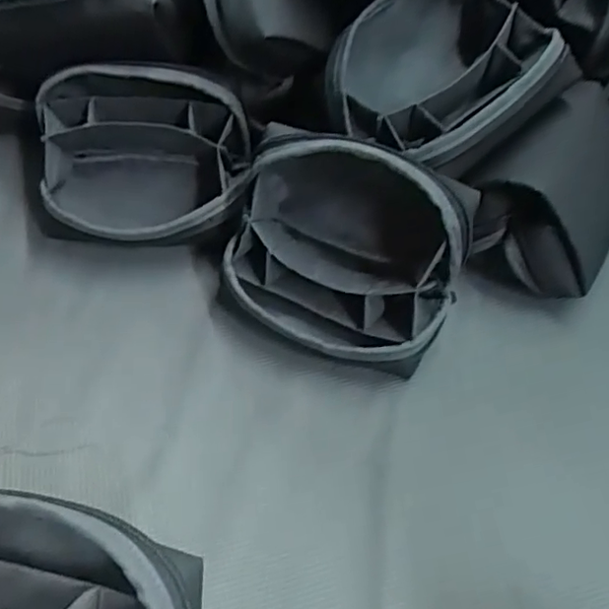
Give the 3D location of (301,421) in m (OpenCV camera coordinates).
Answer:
(-0.002, 0.078, 0.410)

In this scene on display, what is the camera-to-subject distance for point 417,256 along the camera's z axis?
44.2cm

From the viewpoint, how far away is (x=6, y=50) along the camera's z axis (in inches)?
22.92

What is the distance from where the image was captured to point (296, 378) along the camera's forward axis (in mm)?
438

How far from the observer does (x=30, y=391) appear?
0.43 meters

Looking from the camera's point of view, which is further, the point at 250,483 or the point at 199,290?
the point at 199,290

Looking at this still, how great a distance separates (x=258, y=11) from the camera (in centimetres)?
43.3

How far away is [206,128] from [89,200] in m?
0.12

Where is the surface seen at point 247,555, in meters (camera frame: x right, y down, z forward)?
(-0.033, 0.146, 0.356)

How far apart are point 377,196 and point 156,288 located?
191 mm

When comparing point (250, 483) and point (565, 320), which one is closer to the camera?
point (250, 483)

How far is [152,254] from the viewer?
1.706 feet

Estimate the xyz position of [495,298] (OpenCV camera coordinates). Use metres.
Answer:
(0.157, -0.005, 0.505)

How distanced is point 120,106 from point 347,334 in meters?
0.27

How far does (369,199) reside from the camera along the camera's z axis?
473mm

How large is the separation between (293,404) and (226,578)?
0.12 meters

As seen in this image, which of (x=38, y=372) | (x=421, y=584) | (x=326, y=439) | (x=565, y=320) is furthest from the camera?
(x=565, y=320)

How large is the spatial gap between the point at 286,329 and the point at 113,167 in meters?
0.23

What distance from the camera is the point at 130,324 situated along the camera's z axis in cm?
47.2

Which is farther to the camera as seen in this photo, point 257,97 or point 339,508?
point 257,97

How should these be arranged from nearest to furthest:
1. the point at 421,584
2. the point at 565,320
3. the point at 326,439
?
the point at 421,584, the point at 326,439, the point at 565,320

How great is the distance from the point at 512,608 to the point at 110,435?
268 millimetres

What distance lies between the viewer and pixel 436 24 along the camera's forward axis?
514mm
